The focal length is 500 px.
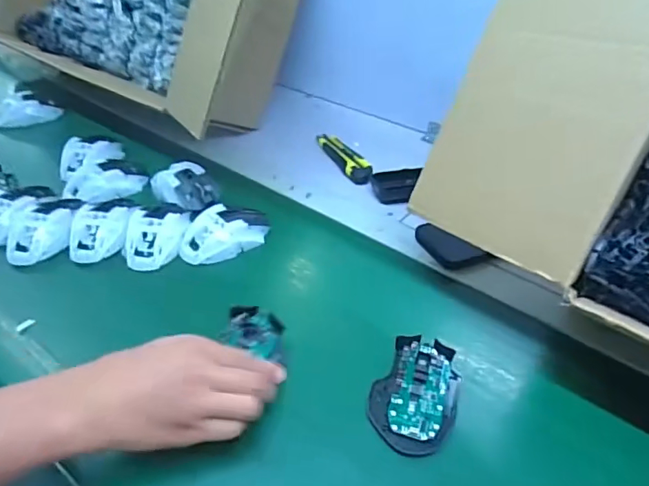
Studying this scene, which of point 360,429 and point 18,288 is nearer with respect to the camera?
point 360,429

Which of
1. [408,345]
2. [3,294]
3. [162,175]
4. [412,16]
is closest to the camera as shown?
[408,345]

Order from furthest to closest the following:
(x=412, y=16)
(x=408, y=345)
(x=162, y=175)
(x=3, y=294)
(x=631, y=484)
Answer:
1. (x=412, y=16)
2. (x=162, y=175)
3. (x=3, y=294)
4. (x=408, y=345)
5. (x=631, y=484)

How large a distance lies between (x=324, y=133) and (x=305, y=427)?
524 mm

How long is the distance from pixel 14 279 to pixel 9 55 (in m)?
0.667

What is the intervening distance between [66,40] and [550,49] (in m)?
0.876

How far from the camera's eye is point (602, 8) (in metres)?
0.414

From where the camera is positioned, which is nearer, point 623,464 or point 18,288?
point 623,464

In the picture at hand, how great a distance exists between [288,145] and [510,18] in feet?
1.340

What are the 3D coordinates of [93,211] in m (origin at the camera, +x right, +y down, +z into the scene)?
(-0.277, -0.038, 0.594)

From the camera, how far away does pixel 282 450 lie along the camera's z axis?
0.420 m

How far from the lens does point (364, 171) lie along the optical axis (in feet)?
2.399

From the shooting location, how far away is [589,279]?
0.410 m

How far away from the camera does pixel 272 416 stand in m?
0.449

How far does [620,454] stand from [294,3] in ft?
2.414

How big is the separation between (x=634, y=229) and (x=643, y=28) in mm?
159

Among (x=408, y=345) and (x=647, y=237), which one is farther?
(x=408, y=345)

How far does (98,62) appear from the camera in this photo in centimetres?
90.4

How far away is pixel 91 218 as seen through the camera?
0.588 meters

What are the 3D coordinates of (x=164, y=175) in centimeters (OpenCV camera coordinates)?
(-21.9, -9.3, 67.9)

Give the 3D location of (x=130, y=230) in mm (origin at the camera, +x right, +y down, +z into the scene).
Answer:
(-225, -15, 577)

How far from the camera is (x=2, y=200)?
23.61 inches

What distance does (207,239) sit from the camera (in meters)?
0.585
